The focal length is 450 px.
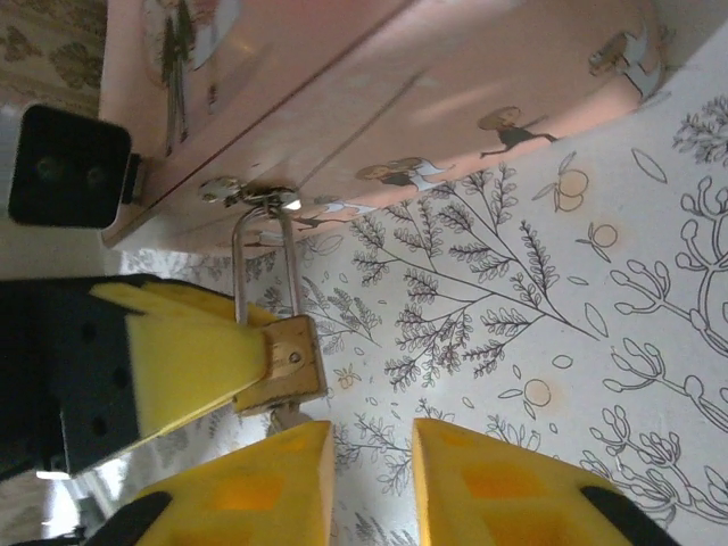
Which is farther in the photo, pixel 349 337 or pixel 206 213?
pixel 349 337

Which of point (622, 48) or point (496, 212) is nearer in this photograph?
point (622, 48)

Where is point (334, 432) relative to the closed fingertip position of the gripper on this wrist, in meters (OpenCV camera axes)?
(-0.017, 0.043, 0.125)

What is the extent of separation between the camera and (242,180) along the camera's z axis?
15.1 centimetres

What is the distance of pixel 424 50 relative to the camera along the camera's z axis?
9.3 centimetres

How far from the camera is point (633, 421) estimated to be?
0.126 m

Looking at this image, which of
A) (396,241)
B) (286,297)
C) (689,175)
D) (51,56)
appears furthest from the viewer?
(51,56)

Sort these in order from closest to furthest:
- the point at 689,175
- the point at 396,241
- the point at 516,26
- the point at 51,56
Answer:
the point at 516,26
the point at 689,175
the point at 396,241
the point at 51,56

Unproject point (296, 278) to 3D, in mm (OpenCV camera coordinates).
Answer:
(-25, 2, 154)

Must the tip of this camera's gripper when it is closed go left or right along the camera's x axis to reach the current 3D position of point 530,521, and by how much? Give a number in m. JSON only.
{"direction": "right", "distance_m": 0.021}

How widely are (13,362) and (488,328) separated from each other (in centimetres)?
15.9

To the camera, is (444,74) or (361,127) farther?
(361,127)

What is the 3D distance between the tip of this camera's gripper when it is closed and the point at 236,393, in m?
0.056

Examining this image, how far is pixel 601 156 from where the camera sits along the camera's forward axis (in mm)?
138

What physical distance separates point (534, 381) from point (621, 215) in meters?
0.060

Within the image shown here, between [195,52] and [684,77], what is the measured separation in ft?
0.517

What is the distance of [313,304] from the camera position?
0.779ft

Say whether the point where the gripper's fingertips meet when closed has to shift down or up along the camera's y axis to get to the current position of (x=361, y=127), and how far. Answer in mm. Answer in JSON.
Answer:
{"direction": "up", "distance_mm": 76}

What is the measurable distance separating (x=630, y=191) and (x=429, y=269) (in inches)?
3.06

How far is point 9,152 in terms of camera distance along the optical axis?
13.7cm

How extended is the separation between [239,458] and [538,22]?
0.100 metres

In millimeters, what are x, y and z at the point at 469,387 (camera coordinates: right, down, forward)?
(38, 43, 166)

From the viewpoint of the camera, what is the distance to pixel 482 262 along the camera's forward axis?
16.5 centimetres

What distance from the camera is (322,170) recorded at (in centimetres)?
15.0

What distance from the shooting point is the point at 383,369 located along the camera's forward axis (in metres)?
0.198

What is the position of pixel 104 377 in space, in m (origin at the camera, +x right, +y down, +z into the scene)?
(-0.077, 0.030, 0.128)

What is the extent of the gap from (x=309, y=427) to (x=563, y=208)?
4.28 inches
